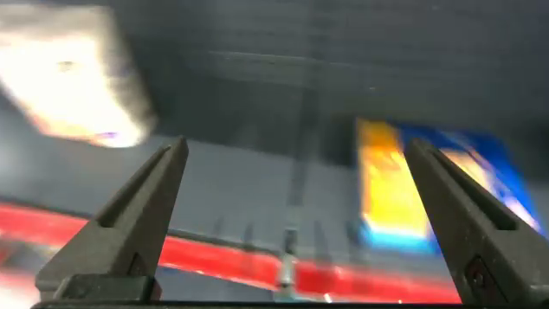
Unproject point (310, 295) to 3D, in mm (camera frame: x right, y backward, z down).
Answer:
(37, -294, 147)

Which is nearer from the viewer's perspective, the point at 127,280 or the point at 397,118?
the point at 127,280

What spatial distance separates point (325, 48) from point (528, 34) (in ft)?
0.881

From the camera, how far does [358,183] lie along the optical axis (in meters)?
0.359

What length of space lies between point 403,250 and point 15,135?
0.554 m

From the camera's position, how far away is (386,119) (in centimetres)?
43.5

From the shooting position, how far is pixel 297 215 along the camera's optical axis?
330 millimetres

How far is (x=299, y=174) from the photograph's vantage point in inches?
14.56

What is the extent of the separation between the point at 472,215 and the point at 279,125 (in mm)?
356

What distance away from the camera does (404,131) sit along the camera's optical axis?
347 millimetres

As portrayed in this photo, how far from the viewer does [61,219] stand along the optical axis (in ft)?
1.074

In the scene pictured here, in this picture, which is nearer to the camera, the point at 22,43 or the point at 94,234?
the point at 94,234

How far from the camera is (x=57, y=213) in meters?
0.332

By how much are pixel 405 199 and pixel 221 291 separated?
0.742 ft

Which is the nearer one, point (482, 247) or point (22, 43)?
point (482, 247)

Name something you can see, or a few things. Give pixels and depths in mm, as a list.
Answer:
- tissue box [392,188]: 291 mm
- standing pack [71,77]: 309 mm

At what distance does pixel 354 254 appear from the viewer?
30.1 cm

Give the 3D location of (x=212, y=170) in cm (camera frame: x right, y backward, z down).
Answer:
(-8.2, -37.4, 2.1)
